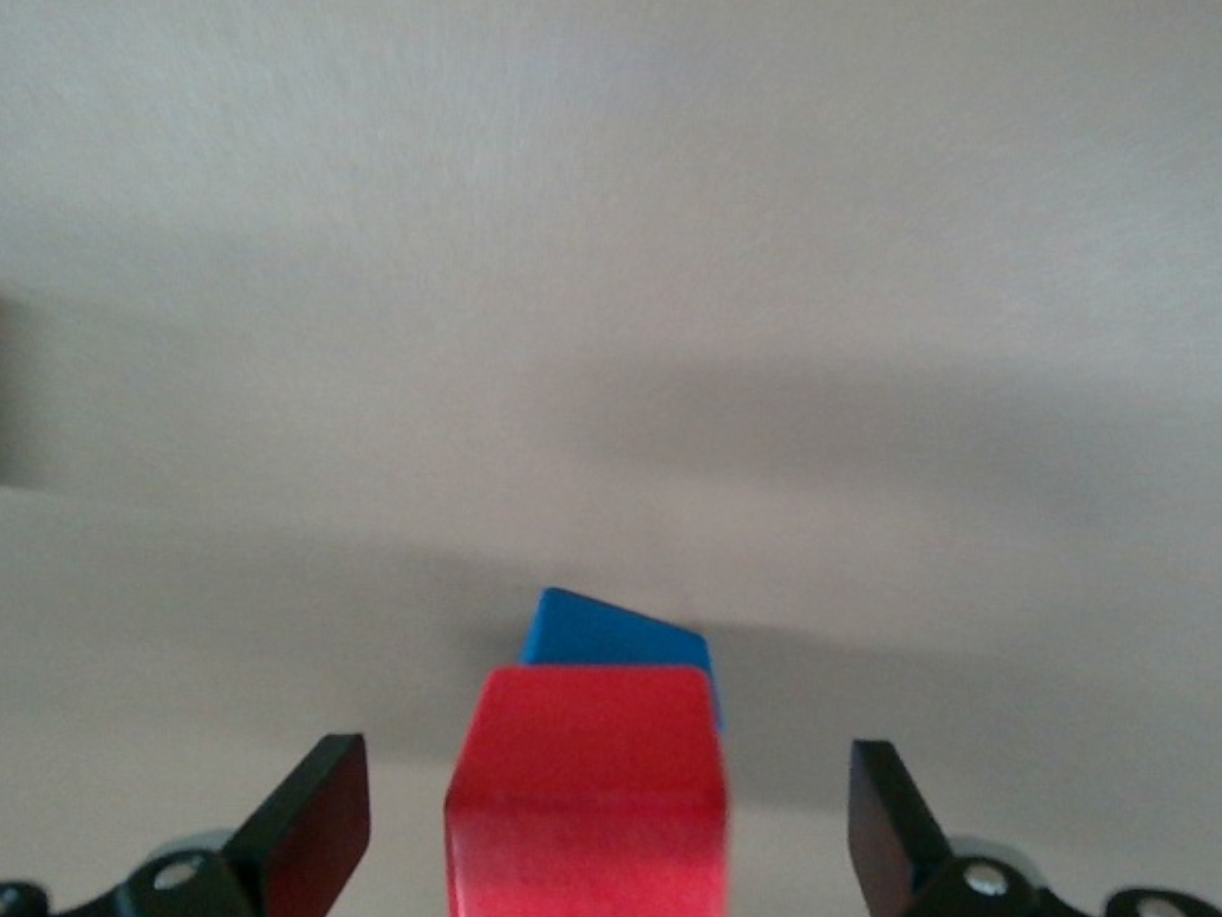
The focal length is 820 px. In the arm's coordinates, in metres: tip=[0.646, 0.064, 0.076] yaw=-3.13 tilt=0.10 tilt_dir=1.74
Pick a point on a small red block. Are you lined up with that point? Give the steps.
Small red block: pixel (592, 841)
Where the gripper would land: (617, 760)
Error right in the image ~ -0.004 m
Error up in the image ~ -0.009 m
Image right, in the arm's axes = (cos(yaw), sin(yaw)) = (cos(-3.13), sin(-3.13)) = (-1.000, -0.012)
Image up, in the arm's axes = (-sin(yaw), cos(yaw)) = (0.012, -1.000)
Move = error right * image right + error up * image up = -0.004 * (-1.000, -0.012) + (-0.009) * (0.012, -1.000) = (0.004, 0.009) m
New position = tip + move = (0.646, 0.064) + (0.004, 0.009) = (0.650, 0.073) m
Length of the move = sqrt(0.004**2 + 0.009**2) = 0.010 m
Lined up (within 0.02 m)? 0.010 < 0.02, so yes
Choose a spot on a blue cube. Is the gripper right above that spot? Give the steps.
Blue cube: pixel (618, 635)
Where the gripper would land: (617, 760)
Error right in the image ~ -0.002 m
Error up in the image ~ -0.002 m
Image right, in the arm's axes = (cos(yaw), sin(yaw)) = (cos(-3.13), sin(-3.13)) = (-1.000, -0.012)
Image up, in the arm's axes = (-sin(yaw), cos(yaw)) = (0.012, -1.000)
Move = error right * image right + error up * image up = -0.002 * (-1.000, -0.012) + (-0.002) * (0.012, -1.000) = (0.002, 0.002) m
New position = tip + move = (0.646, 0.064) + (0.002, 0.002) = (0.648, 0.066) m
Length of the move = sqrt(0.002**2 + 0.002**2) = 0.003 m
Lined up (within 0.02 m)? 0.003 < 0.02, so yes
